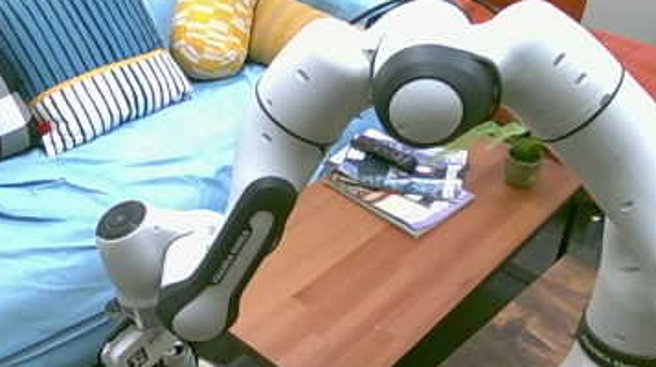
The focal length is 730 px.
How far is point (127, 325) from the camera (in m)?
0.997
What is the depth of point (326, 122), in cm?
79.0
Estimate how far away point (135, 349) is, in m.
1.007
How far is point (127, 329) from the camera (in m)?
0.998
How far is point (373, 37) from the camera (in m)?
0.765
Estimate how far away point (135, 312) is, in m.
0.976
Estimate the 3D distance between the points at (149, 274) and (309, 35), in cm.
37.5
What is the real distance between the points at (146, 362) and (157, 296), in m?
0.127
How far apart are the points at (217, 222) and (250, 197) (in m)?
0.155
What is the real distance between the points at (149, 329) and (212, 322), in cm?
16.4
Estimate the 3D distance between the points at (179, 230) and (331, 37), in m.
0.328
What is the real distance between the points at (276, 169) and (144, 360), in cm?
39.6
